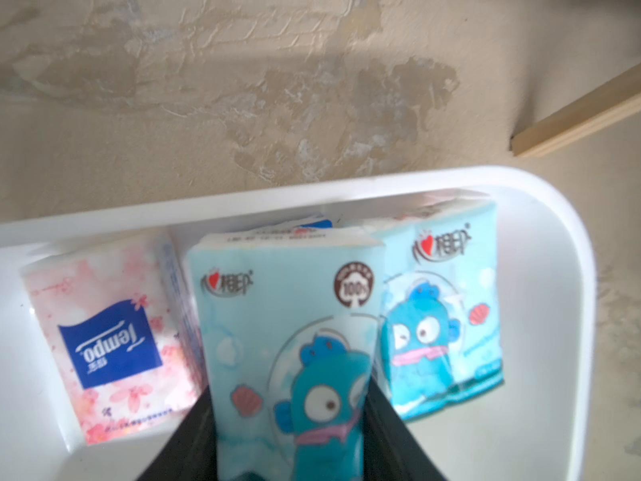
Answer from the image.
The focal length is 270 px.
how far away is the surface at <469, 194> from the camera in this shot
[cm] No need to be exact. Depth: 10 cm.
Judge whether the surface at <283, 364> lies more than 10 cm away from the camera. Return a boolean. false
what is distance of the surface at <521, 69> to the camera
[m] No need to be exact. Depth: 0.15 m.
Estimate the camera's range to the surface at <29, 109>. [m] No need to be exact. Around 0.10 m.
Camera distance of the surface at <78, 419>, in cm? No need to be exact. 10 cm or so.
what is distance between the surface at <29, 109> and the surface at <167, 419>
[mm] I'd say 135 mm.
